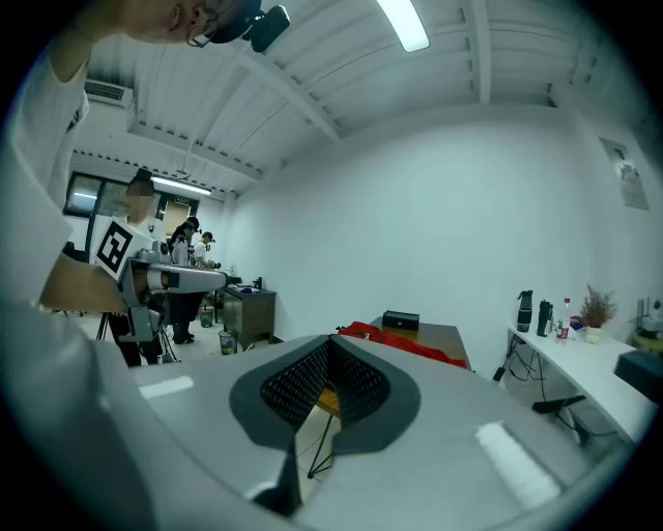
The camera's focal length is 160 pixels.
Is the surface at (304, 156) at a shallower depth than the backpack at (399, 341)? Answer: nope
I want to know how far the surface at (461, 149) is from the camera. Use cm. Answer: 88.2 cm
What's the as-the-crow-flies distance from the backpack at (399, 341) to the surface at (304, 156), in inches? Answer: 97.3 in
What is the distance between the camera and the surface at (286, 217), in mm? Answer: 2091 mm
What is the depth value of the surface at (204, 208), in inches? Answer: 134.9 in
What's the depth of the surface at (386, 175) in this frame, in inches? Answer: 49.9 in
